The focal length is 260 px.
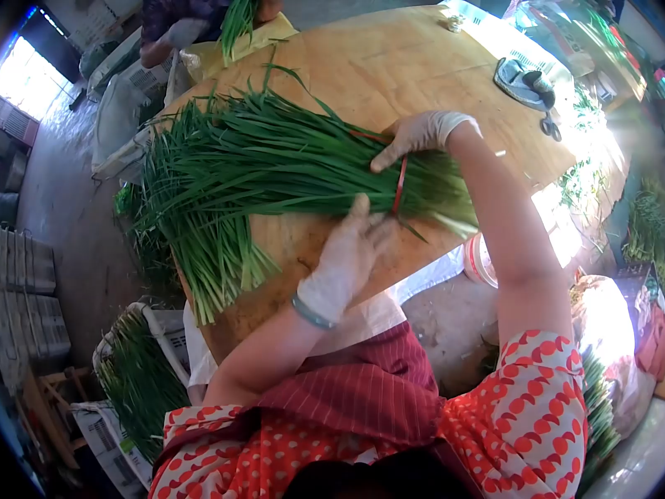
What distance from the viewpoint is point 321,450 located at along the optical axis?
0.16m

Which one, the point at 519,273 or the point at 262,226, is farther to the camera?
the point at 262,226

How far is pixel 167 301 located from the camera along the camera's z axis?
89.8cm

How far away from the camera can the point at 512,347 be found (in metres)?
0.16

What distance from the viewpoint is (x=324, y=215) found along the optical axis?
37.2 centimetres

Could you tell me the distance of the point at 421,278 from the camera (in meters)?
0.79

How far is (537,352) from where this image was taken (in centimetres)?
13.7

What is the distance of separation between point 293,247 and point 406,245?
0.17 metres

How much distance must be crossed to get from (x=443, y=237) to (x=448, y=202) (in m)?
0.06

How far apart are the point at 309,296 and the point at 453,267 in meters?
0.61

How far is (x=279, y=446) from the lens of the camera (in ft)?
0.53

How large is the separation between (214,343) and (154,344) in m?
0.33

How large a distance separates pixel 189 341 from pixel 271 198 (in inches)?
14.78

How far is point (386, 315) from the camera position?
0.38 meters

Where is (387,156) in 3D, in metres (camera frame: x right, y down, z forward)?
(0.067, -0.115, 0.295)

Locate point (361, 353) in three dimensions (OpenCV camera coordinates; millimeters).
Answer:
(42, 157, 362)

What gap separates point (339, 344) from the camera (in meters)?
0.36

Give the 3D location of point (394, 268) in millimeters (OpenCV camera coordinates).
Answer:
(89, 28, 361)

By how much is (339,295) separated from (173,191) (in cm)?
32.6
